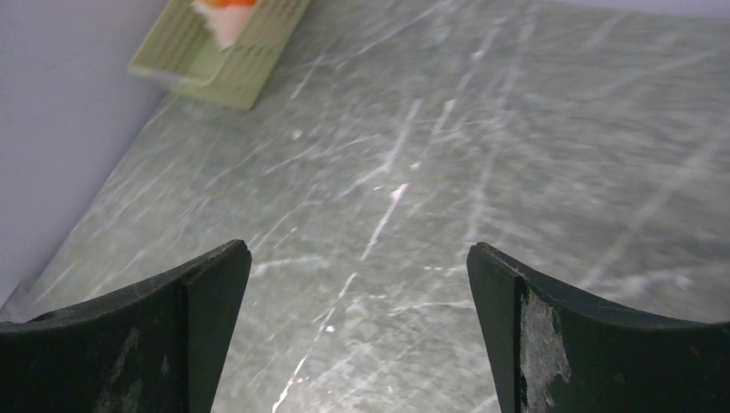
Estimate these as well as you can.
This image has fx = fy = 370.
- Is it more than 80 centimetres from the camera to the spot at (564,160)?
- no
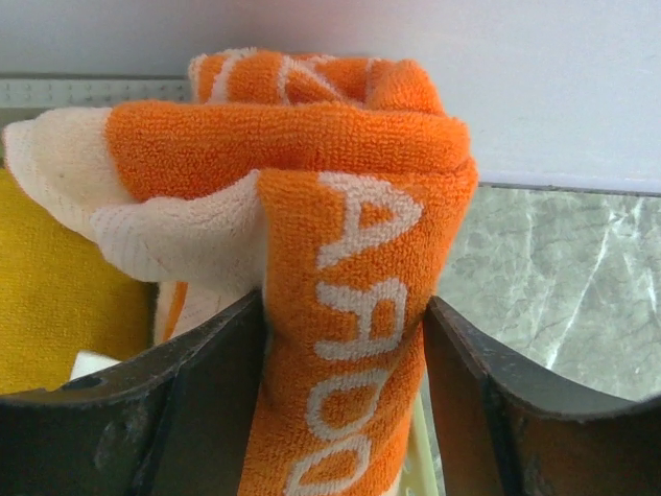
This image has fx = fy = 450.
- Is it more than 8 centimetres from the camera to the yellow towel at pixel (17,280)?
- yes
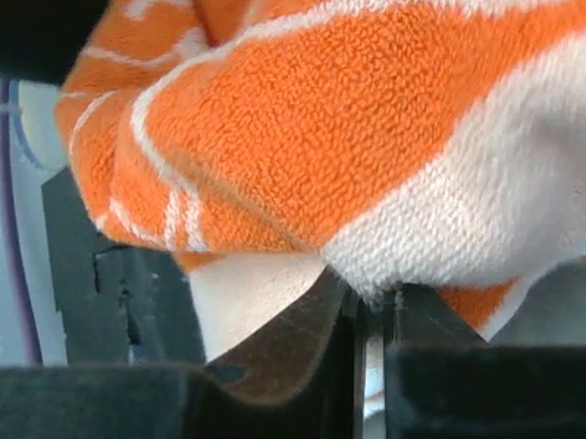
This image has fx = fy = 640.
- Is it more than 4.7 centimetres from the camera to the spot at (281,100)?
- yes
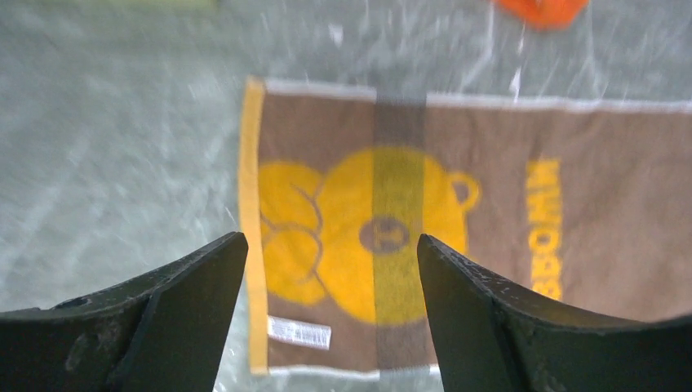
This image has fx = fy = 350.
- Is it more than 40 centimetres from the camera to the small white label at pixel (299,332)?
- no
